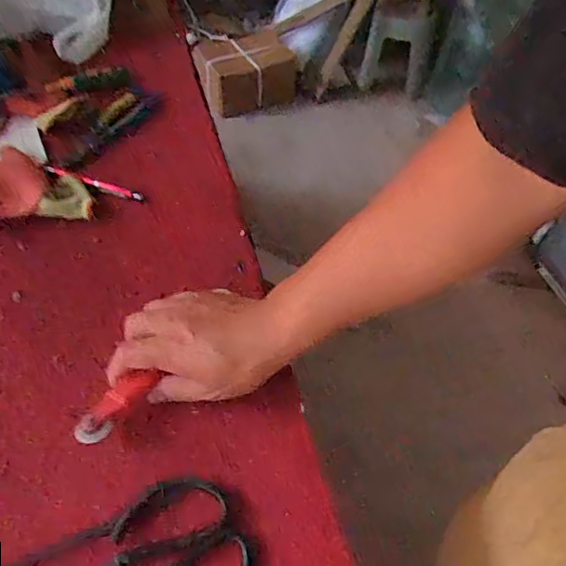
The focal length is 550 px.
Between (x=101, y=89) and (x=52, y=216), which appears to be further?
(x=101, y=89)

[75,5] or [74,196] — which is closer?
[74,196]

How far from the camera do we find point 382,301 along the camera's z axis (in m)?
0.450

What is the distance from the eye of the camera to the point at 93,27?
1.008m

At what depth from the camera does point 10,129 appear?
77.4 centimetres

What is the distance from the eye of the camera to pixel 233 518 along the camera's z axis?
1.511 ft

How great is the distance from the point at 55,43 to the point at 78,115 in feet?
0.795

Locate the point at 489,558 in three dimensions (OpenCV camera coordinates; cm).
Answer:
(20.6, 27.4, 54.9)

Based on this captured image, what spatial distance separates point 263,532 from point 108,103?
0.626 m

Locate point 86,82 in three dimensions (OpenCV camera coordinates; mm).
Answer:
(-300, -305, 839)

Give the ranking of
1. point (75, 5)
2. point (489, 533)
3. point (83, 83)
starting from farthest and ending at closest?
point (75, 5) > point (83, 83) > point (489, 533)

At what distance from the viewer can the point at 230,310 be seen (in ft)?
1.621

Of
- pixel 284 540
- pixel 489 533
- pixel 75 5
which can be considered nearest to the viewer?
pixel 284 540

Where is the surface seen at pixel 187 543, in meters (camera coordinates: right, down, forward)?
(-0.077, 0.211, 0.446)

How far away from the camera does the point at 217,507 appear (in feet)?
1.513

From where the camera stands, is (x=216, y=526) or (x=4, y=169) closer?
(x=216, y=526)

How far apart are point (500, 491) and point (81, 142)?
0.661m

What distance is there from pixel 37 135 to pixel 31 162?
8.3 cm

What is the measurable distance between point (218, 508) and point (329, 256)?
23.0 cm

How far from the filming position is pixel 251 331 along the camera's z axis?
0.466 metres

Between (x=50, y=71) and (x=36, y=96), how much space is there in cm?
5.4

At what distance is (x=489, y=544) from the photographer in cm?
55.3

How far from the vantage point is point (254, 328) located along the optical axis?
467 millimetres
